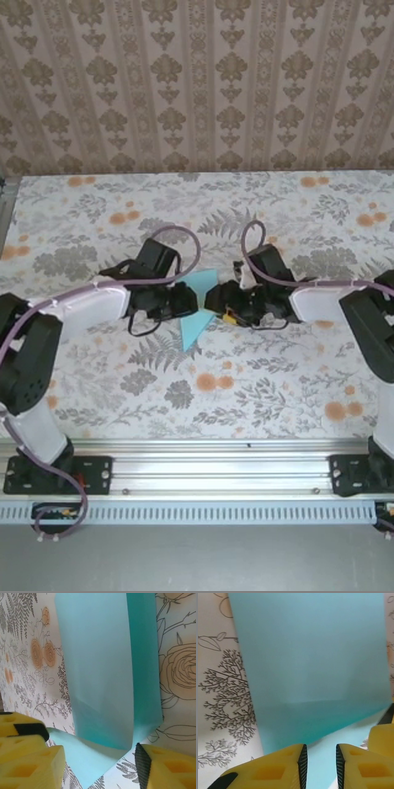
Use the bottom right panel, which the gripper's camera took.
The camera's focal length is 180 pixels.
the turquoise paper sheet located at x=312, y=657 fingertip range	2.5 inches.
